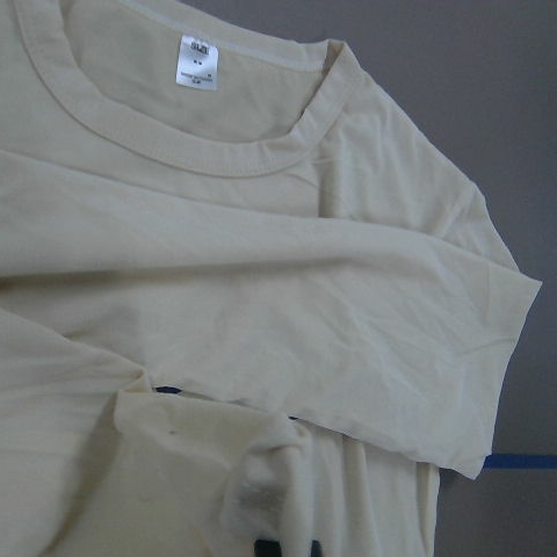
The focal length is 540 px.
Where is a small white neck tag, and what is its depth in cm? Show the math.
Position in the image: (199, 55)
Edge pixels: (195, 87), (201, 41)
Size in pixels = √((201 − 195)² + (87 − 41)²) = 46 px
Actual size ≈ 2.4 cm
Distance from the camera = focal length × actual size ÷ size in pixels = 540 × 2.4 ÷ 46 = 28.2 cm
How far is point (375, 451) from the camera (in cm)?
30.7
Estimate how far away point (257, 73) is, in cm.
28.7
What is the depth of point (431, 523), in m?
0.324
